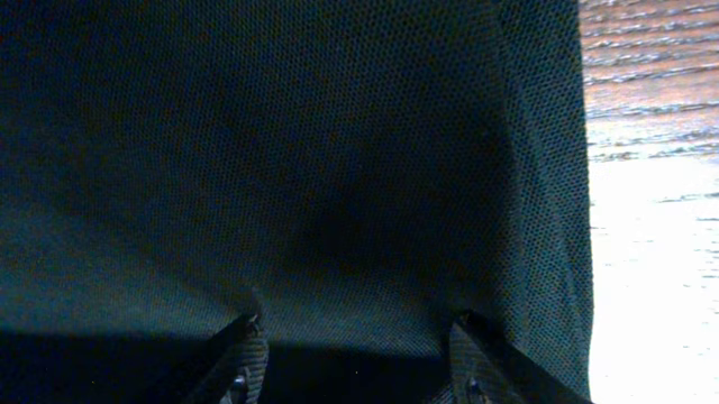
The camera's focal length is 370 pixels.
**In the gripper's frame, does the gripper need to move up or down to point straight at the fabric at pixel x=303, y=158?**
up

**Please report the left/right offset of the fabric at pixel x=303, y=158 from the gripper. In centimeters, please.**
1.2 cm left

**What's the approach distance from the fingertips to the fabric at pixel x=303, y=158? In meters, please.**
0.011 m

